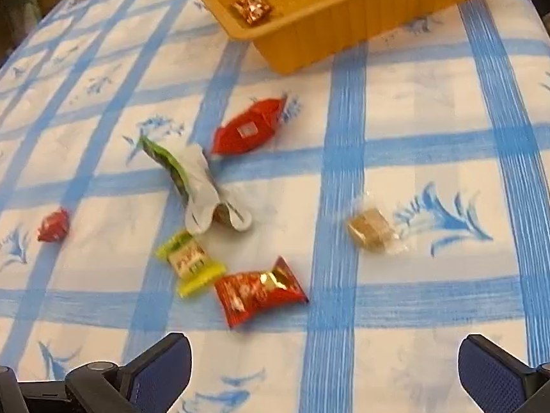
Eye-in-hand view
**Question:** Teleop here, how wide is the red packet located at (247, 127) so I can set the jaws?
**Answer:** Best guess: 3.0 centimetres.

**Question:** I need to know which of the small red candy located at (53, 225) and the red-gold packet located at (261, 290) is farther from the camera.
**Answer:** That would be the small red candy.

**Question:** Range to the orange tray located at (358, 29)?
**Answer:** About 39.5 centimetres.

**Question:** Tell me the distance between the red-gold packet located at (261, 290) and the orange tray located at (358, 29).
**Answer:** Just about 25.5 centimetres.

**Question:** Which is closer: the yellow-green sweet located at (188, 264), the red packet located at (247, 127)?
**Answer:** Should be the yellow-green sweet.

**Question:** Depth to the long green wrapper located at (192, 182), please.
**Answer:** Roughly 31.2 centimetres from the viewpoint.

